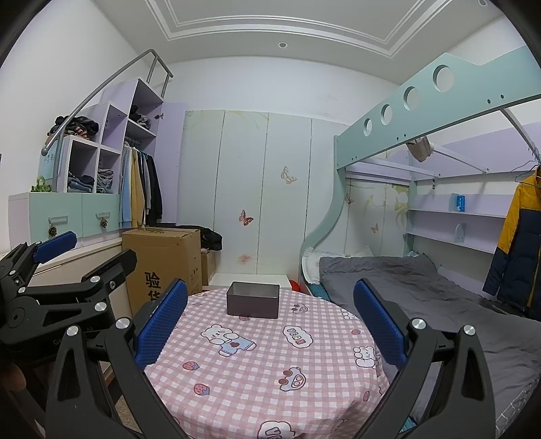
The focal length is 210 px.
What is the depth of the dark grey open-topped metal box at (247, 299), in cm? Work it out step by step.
True size ≈ 14.0 cm
Edges: (226, 298), (279, 302)
Apparent size = sqrt((279 - 226)^2 + (302 - 298)^2) = 53 px
Distance = focal length * true size / apparent size = 210 * 14.0 / 53 = 55.5 cm
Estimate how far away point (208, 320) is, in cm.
48.7
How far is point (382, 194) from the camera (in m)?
1.802
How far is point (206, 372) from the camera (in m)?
0.296
